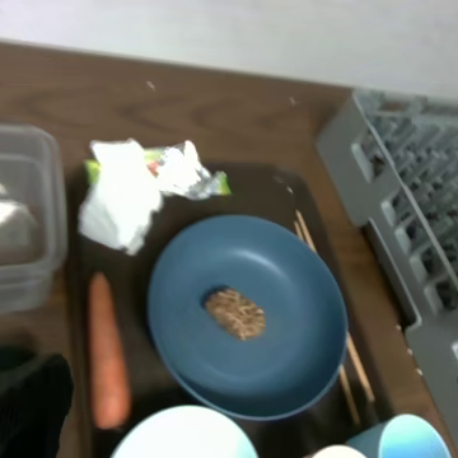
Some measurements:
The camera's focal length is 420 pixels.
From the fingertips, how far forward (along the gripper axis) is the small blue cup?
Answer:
Something like 18.2 cm.
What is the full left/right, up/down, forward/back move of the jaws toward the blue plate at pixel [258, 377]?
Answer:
That's 1.0 cm to the left, 23.9 cm down and 23.2 cm forward.
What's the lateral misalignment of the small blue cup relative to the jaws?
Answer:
Estimate: 12.6 cm to the right.
